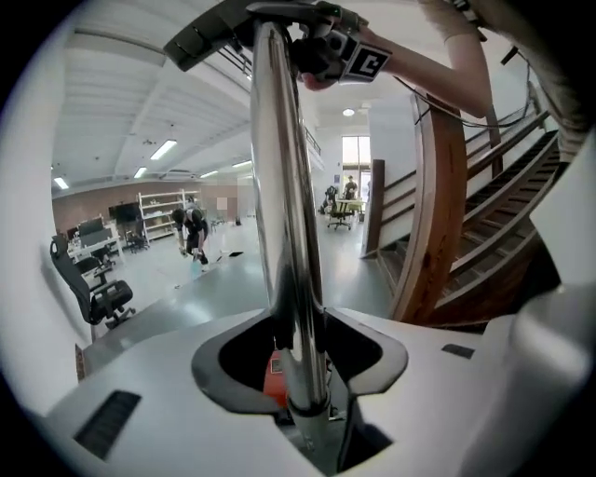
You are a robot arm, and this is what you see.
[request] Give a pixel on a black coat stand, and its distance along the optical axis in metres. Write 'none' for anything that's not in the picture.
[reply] none
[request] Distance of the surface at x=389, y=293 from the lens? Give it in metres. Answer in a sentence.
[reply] The surface at x=389, y=293 sits 1.06 m from the camera.
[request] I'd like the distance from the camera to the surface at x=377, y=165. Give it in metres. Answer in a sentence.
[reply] The picture puts the surface at x=377, y=165 at a depth of 1.48 m.
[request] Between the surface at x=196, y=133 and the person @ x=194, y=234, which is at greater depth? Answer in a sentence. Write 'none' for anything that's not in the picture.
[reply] Given the surface at x=196, y=133 and the person @ x=194, y=234, the farther one from the lens is the surface at x=196, y=133.
